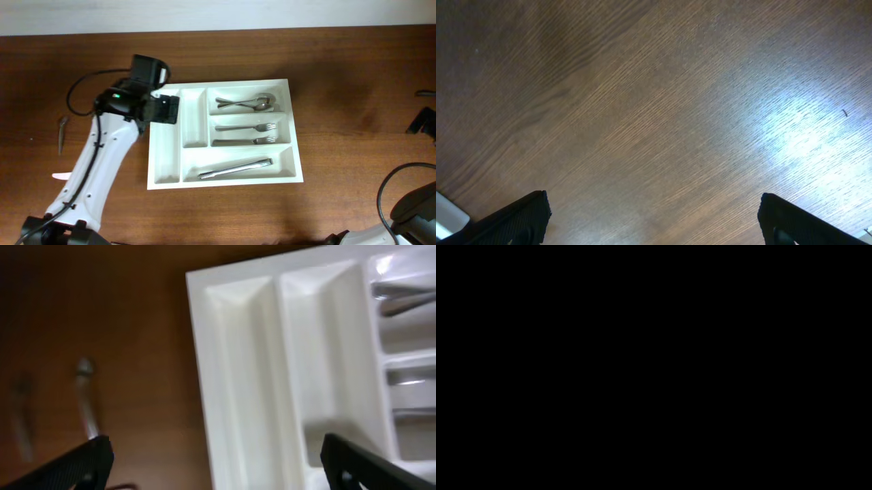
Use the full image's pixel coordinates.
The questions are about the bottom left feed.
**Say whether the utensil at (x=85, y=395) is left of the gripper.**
yep

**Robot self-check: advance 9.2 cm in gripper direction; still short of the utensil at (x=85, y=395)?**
yep

